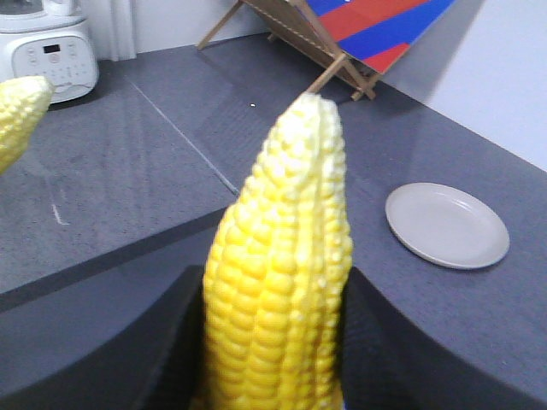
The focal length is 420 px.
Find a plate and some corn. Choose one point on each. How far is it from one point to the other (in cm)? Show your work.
Plate: pixel (441, 222), depth ≈ 76.4 cm
Corn: pixel (278, 266), depth ≈ 9.2 cm
Offset in the image plane ≈ 29.3 cm
Depth offset = 76.4 - 9.2 = 67.2 cm
Total distance = √(offset in the image plane² + depth offset²) = √(29.3² + 67.2²) = 73.3 cm
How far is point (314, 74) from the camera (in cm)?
119.1
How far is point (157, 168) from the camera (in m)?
0.807
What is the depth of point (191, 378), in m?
0.094
